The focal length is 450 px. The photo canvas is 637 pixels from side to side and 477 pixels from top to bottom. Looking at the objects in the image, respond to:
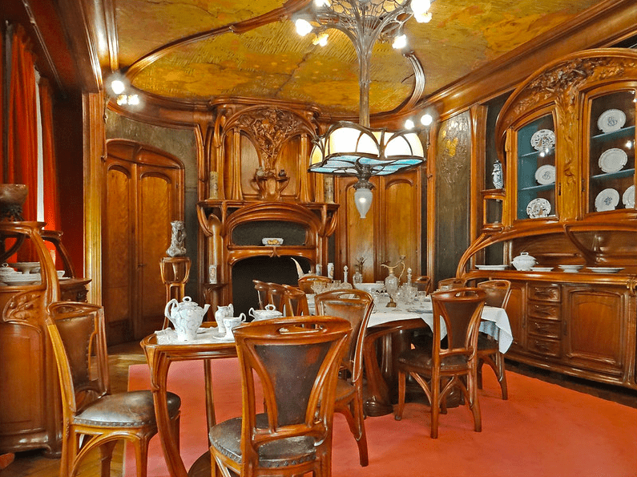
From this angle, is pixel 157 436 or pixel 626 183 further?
pixel 626 183

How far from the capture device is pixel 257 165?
23.2 feet

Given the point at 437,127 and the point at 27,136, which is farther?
the point at 437,127

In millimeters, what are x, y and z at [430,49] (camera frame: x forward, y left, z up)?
(5039, -1252, 2111)

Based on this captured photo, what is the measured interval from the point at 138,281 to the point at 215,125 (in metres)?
2.54

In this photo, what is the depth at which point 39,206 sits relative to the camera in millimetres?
4426

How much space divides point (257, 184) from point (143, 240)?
1884 millimetres

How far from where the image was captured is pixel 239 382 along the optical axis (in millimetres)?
4055

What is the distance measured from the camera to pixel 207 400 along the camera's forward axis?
2662mm

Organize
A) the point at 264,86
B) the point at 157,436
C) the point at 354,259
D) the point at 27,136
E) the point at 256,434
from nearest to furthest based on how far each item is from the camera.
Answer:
the point at 256,434, the point at 157,436, the point at 27,136, the point at 264,86, the point at 354,259

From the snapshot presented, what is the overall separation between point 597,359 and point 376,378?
210cm

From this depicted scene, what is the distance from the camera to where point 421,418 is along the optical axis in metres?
3.18

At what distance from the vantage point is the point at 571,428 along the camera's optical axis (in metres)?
2.99

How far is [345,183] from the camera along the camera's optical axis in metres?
7.54

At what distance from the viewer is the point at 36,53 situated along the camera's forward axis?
157 inches

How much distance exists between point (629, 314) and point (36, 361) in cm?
434

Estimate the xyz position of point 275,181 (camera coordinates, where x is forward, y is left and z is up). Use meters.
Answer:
(7.05, 0.68, 0.89)

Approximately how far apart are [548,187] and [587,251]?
0.79m

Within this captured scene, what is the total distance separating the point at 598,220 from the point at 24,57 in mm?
5118

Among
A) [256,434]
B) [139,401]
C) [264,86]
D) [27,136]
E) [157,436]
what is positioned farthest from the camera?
[264,86]

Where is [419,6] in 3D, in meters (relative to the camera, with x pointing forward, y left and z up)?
(3.19, -0.71, 1.64)

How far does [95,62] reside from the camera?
421cm

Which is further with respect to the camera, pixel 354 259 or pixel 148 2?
pixel 354 259
